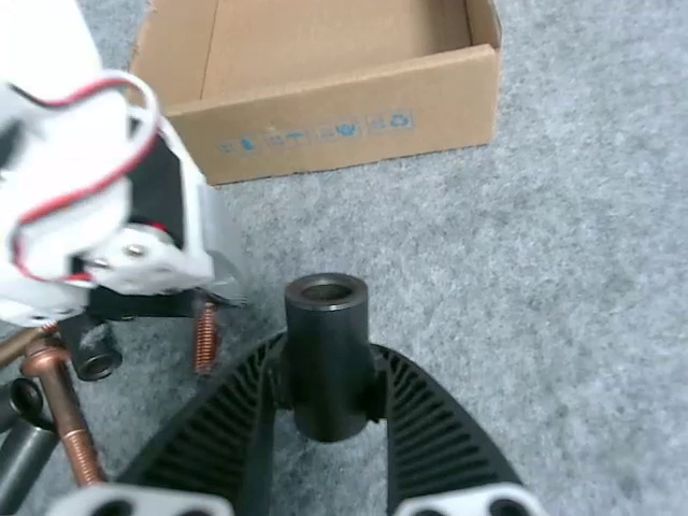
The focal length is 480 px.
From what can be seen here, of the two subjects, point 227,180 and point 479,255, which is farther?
point 227,180

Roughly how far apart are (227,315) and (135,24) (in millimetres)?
225

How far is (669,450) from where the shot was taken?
15.1 centimetres

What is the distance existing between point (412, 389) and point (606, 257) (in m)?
0.114

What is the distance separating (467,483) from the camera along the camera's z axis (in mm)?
81

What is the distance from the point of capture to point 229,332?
0.660 ft

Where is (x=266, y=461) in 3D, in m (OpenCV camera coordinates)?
(-0.017, 0.039, 0.094)

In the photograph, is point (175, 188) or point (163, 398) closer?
point (175, 188)

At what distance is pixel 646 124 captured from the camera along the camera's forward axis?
0.202 m

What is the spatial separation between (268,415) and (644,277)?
145mm

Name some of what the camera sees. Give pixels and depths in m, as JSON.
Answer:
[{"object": "cardboard box", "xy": [333, 117], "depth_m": 0.195}, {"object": "black sleeve", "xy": [325, 306], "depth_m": 0.104}]

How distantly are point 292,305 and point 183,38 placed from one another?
0.682 ft

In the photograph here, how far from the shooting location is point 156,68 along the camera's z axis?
227 millimetres

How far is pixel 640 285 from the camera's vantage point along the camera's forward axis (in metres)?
0.174

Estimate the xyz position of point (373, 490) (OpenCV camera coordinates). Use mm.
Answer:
(6, 78, 164)

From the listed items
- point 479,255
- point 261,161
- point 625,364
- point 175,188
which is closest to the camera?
point 175,188

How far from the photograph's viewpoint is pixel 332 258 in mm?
205

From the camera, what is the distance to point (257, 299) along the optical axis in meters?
0.205
